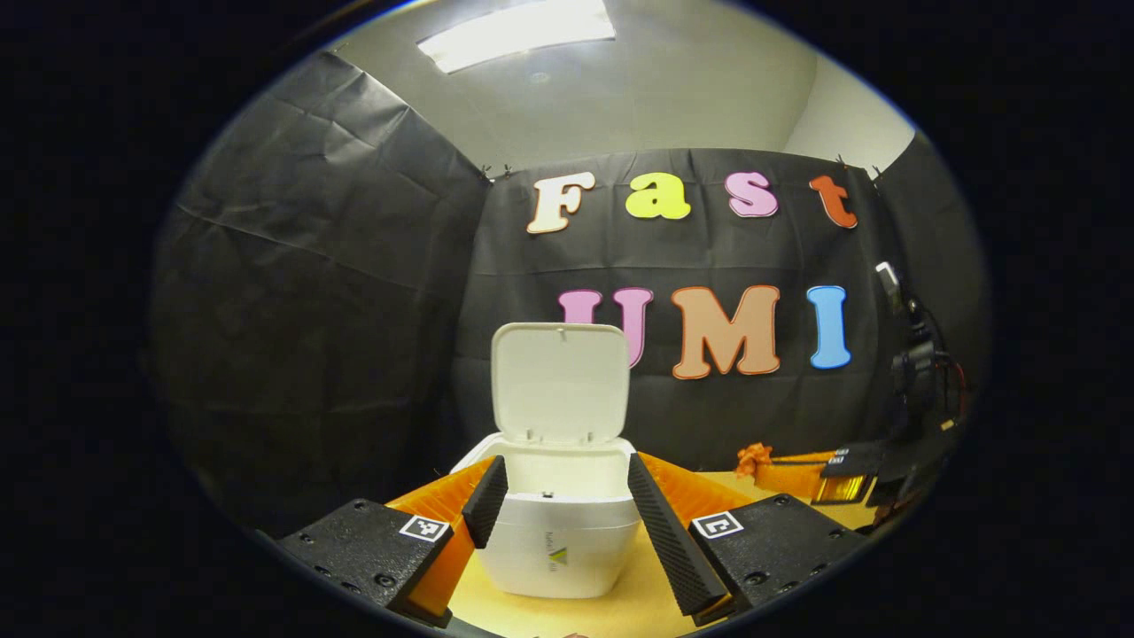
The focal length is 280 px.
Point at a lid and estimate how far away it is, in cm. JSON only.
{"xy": [561, 369], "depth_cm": 39.0}
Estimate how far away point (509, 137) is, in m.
1.77
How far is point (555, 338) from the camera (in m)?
0.39
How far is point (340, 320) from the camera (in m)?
0.48
